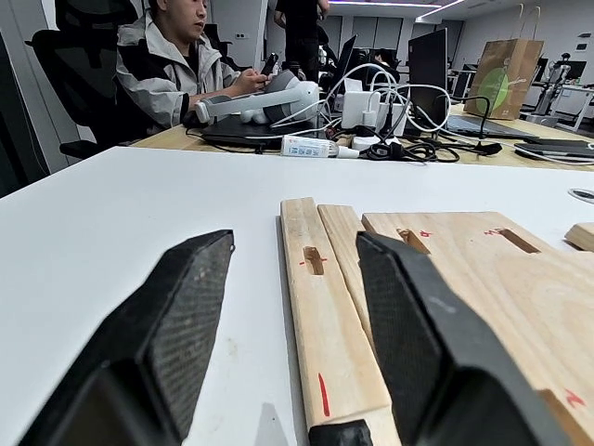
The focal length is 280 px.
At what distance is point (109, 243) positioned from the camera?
0.793ft

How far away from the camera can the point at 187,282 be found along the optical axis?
0.066 meters

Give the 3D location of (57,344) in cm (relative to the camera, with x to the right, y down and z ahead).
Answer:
(-13.2, 6.3, 15.5)

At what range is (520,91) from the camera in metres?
1.024

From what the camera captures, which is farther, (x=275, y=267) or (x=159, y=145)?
(x=159, y=145)

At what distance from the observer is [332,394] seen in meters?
0.117

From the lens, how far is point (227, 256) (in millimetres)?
96

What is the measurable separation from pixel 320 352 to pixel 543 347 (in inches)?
4.31

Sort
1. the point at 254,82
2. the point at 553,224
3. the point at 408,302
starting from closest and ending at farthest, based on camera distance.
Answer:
the point at 408,302, the point at 553,224, the point at 254,82

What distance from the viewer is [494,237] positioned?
229mm

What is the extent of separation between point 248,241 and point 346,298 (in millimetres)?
119

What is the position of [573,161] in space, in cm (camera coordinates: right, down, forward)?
(56.6, -14.2, 56.9)

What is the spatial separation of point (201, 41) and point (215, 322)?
1239mm

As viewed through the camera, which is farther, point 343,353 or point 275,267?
point 275,267

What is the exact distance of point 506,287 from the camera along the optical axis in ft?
0.577

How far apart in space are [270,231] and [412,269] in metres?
0.209

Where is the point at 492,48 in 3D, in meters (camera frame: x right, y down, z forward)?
(0.753, -0.697, 1.073)

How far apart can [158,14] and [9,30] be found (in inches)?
25.82

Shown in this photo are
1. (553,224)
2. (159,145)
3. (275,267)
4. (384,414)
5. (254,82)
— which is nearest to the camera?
(384,414)

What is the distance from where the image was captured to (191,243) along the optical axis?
8.1cm

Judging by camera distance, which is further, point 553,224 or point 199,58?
point 199,58

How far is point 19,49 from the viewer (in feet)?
3.440

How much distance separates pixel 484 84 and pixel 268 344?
1.363 meters
